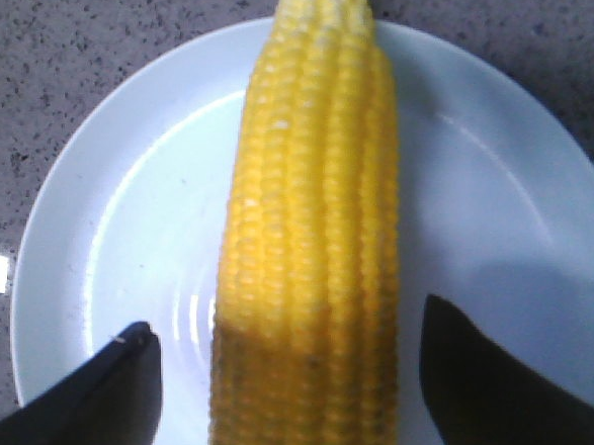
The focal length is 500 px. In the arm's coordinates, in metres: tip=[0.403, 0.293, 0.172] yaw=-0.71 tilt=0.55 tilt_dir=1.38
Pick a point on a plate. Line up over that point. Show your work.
Plate: at (506, 224)
Spot straight below the gripper: (296, 354)
Gap right in the picture ≈ 0.051 m
Gap up in the picture ≈ 0.031 m
Picture right, in the arm's axes = (cos(yaw), sin(yaw)) = (cos(-0.71), sin(-0.71)) = (0.758, -0.652)
Picture up, in the arm's axes = (-sin(yaw), cos(yaw)) = (0.652, 0.758)
Move = gap right × picture right + gap up × picture up = 0.051 × (0.758, -0.652) + 0.031 × (0.652, 0.758) = (0.059, -0.010) m
Target = tip + move = (0.403, 0.293) + (0.059, -0.010) = (0.462, 0.283) m
Length of the move = √(0.059² + (-0.010)²) = 0.060 m
Lined up before the move (within 0.02 m)? 0.060 ≥ 0.02, so no
